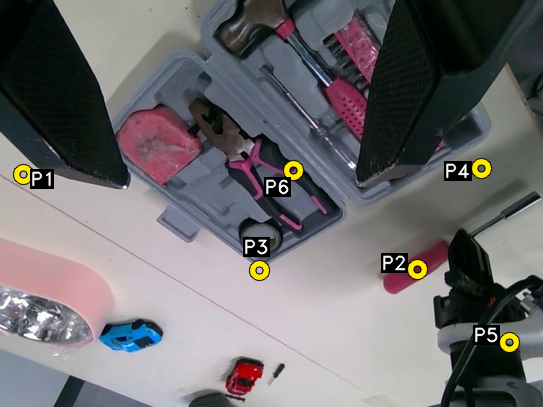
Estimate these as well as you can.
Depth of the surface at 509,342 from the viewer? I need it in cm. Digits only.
23.9
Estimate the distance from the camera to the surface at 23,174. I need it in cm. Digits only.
31.5
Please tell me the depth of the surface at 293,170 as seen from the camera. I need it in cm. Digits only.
28.2
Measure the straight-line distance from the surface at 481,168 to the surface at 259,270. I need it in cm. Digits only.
24.8
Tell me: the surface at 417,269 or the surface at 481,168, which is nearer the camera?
surface at 481,168
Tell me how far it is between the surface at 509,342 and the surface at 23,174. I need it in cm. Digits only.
43.8
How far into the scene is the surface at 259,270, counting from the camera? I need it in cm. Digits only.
38.7
